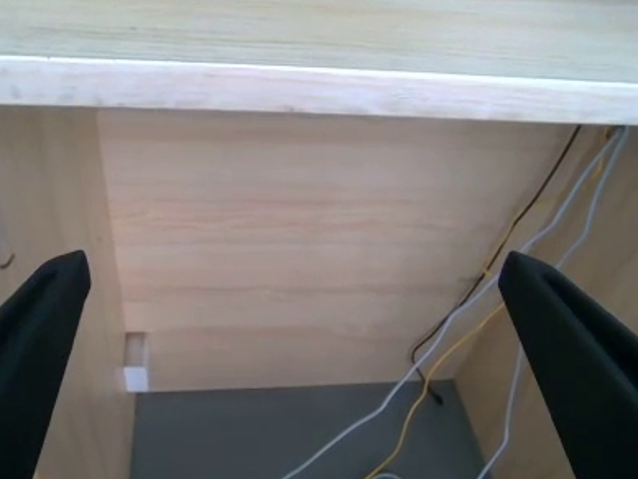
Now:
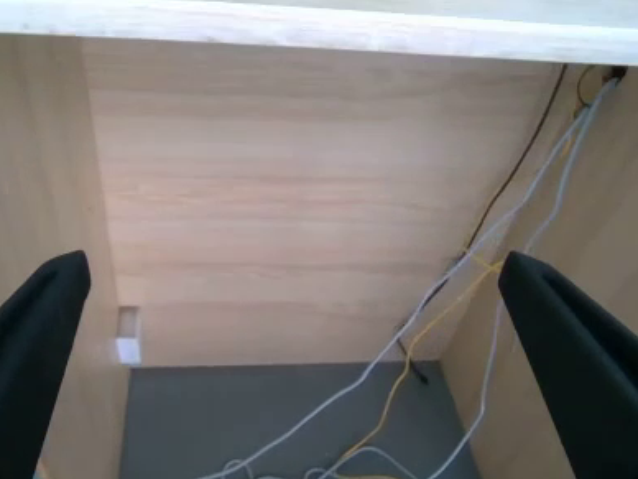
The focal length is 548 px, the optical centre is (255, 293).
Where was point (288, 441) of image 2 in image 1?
[303, 470]
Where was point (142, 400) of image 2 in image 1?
[150, 428]
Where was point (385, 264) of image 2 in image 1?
[402, 286]
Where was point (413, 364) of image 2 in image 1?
[429, 386]
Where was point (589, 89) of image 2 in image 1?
hidden
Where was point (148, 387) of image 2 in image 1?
[157, 414]
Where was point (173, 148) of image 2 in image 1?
[185, 174]
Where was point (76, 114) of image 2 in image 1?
[85, 144]
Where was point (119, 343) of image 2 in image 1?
[126, 371]
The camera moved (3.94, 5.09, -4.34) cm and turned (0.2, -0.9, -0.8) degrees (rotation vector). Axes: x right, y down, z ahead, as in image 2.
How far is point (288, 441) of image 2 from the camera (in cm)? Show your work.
In image 1: (303, 470)
Lens distortion: small
With the camera's turn undone = (303, 470) rotated by (-0.2, 0.9, 0.8) degrees = (309, 473)
Parallax in y = 473 - 441 = 32 px
Pixels from centre = 473 - 293 = 180 px
Depth = (focal length · move down - pixels from centre · move ahead) / parallax = (548 · 5.09 - 180 · (-4.34)) / 32 = (2789.32 - (-781.2)) / 32 = 3570.52 / 32 = 111.6 cm
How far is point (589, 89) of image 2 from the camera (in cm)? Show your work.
In image 1: hidden, so can't triangulate
Depth ≈ 77.8 cm
